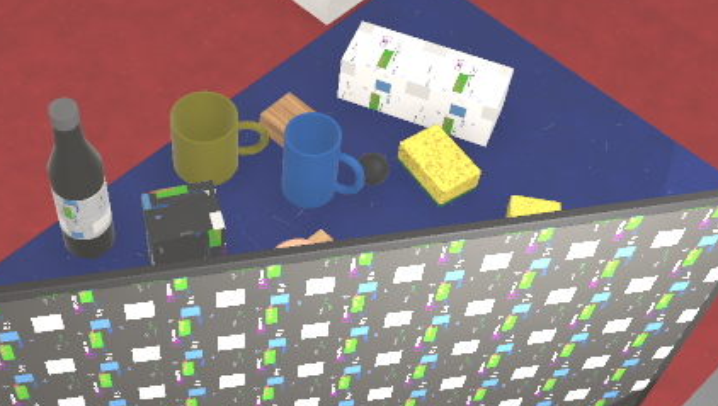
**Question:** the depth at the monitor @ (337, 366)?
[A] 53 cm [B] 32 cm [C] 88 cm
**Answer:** C

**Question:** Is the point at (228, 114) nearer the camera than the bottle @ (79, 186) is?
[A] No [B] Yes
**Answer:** A

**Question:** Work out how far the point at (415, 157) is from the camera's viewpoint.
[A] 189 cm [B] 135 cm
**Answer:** B

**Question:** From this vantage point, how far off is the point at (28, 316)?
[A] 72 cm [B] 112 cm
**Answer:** A

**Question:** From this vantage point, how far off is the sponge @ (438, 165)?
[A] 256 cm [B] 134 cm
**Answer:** B

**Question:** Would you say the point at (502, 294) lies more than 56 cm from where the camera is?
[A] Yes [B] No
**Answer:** A

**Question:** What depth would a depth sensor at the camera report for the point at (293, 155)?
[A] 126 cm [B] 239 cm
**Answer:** A

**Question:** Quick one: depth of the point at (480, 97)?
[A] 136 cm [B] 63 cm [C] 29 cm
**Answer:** A

